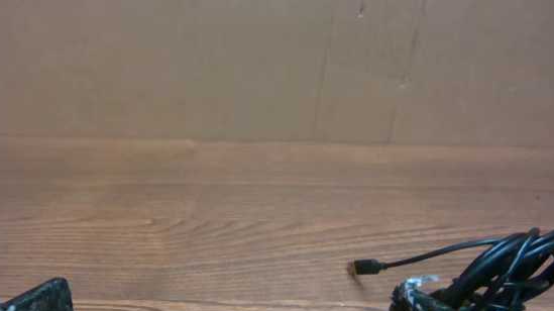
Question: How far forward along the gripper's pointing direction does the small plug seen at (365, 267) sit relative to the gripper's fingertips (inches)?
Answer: Approximately 7.0 inches.

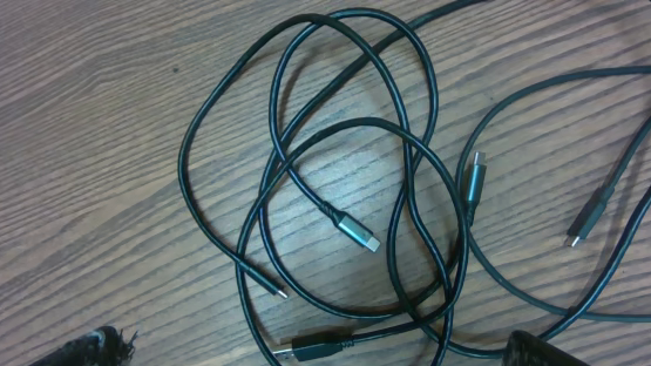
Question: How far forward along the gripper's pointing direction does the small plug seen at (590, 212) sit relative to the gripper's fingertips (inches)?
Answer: Approximately 5.0 inches.

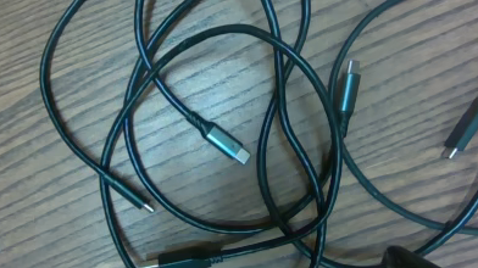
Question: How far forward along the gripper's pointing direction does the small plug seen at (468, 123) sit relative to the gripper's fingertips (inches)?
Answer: Approximately 4.9 inches.

